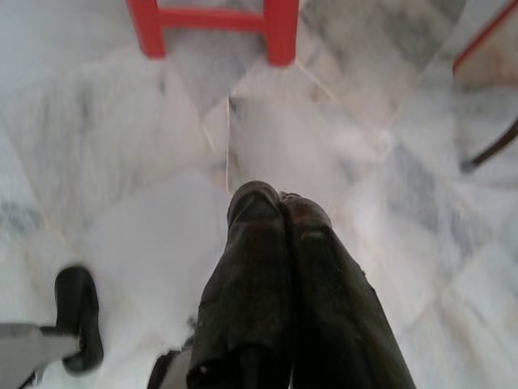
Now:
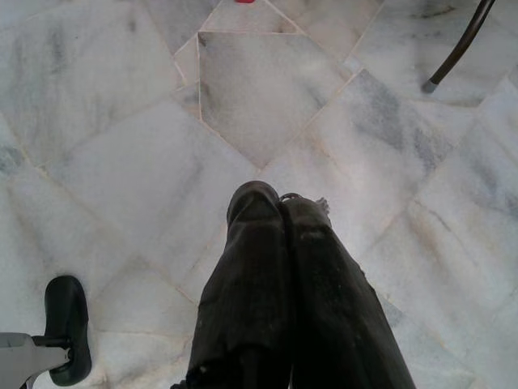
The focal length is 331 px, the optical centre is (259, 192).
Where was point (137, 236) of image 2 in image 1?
[154, 312]
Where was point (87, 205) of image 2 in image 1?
[105, 275]
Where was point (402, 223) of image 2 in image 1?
[434, 313]
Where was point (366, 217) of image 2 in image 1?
[395, 305]
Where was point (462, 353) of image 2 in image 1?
out of view
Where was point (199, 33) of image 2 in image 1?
[230, 98]
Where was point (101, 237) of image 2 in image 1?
[117, 310]
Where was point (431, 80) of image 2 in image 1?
[472, 162]
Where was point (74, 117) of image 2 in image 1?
[97, 181]
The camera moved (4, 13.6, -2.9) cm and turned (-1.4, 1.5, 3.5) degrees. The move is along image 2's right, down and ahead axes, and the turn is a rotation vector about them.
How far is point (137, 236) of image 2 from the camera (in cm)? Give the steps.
In image 1: (154, 312)
Lens distortion: small
Without the rotation = (154, 312) rotated by (1.4, -1.5, -3.5) degrees = (153, 310)
Disparity in y = 310 - 236 = 74 px
Pixels from centre = 310 - 192 = 118 px
Depth = (focal length * move down - pixels from centre * move ahead) / disparity = (331 * 13.6 - 118 * (-2.9)) / 74 = (4501.6 - (-342.2)) / 74 = 4843.8 / 74 = 65.5 cm
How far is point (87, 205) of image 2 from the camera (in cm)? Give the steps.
In image 1: (105, 275)
Lens distortion: small
Without the rotation = (105, 275) rotated by (1.4, -1.5, -3.5) degrees = (101, 277)
Disparity in y = 277 - 205 = 72 px
Pixels from centre = 277 - 192 = 85 px
Depth = (focal length * move down - pixels from centre * move ahead) / disparity = (331 * 13.6 - 85 * (-2.9)) / 72 = (4501.6 - (-246.5)) / 72 = 4748.1 / 72 = 65.9 cm
